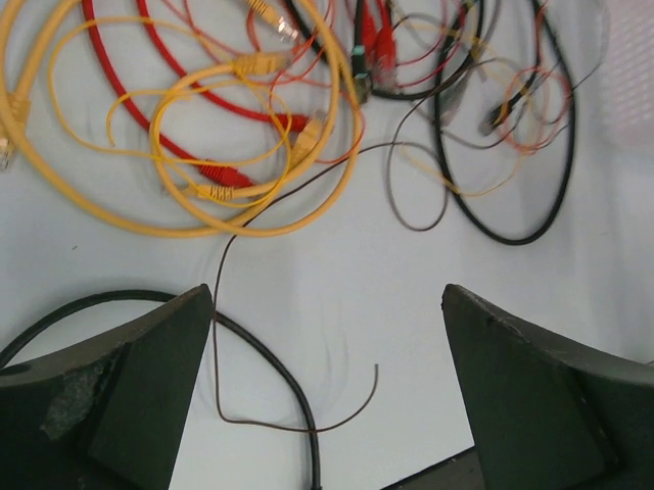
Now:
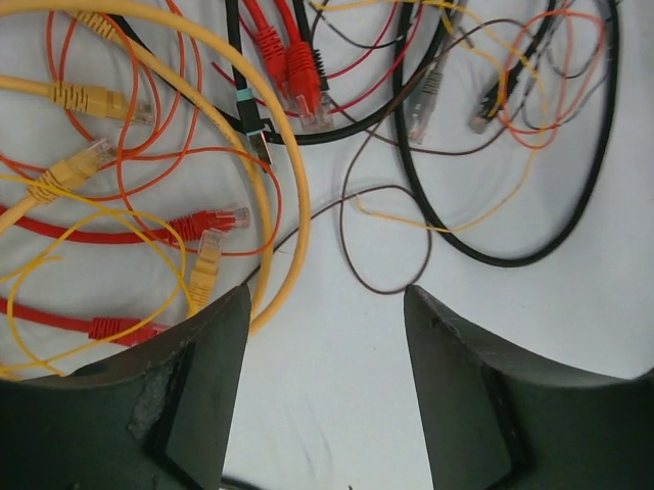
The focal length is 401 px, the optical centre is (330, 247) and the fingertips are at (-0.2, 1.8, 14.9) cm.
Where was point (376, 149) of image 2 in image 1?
[417, 120]
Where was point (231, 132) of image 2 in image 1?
[342, 69]
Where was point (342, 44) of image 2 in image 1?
[413, 44]
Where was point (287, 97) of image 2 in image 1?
[372, 62]
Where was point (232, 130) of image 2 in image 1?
[345, 68]
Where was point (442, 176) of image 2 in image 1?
[458, 157]
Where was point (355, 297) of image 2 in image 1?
[388, 223]
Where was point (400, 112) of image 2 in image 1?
[438, 98]
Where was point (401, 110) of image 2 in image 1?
[438, 97]
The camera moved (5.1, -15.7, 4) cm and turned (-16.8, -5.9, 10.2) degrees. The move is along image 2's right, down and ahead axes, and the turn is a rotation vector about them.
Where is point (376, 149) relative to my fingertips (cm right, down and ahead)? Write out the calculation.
Same point in image 1: (417, 120)
Lens distortion: small
With the camera's turn undone = (417, 120) rotated by (16.8, 5.9, -10.2) degrees = (439, -54)
Shift in y = -54 - 149 = -203 px
Pixels from centre = -54 - 247 = -301 px
Depth = (focal length · move down - pixels from centre · move ahead) / shift = (401 · (-15.7) - (-301) · 4) / (-203) = (-6295.7 - (-1204)) / (-203) = -5091.7 / (-203) = 25.1 cm
Right of the camera = (x - centre x) · depth / focal length = (376 - 330) · 25.1 / 401 = 2.9 cm
Down from the camera = (y - centre y) · depth / focal length = (149 - 247) · 25.1 / 401 = -6.1 cm
Offset = (right, down, depth) - fingertips = (2.9, -6.1, 25.1) - (-0.2, 1.8, 14.9) = (3.1, -7.9, 10.2) cm
Is that point where the fingertips would close? no
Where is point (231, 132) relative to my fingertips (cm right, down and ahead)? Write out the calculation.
Same point in image 1: (342, 69)
Lens distortion: small
With the camera's turn undone = (342, 69) rotated by (16.8, 5.9, -10.2) degrees = (340, -102)
Shift in y = -102 - 132 = -234 px
Pixels from centre = -102 - 247 = -349 px
Depth = (focal length · move down - pixels from centre · move ahead) / shift = (401 · (-15.7) - (-349) · 4) / (-234) = (-6295.7 - (-1396)) / (-234) = -4899.7 / (-234) = 20.9 cm
Right of the camera = (x - centre x) · depth / focal length = (231 - 330) · 20.9 / 401 = -5.2 cm
Down from the camera = (y - centre y) · depth / focal length = (132 - 247) · 20.9 / 401 = -6.0 cm
Offset = (right, down, depth) - fingertips = (-5.2, -6.0, 20.9) - (-0.2, 1.8, 14.9) = (-5.0, -7.8, 6.0) cm
Is that point where the fingertips would close? no
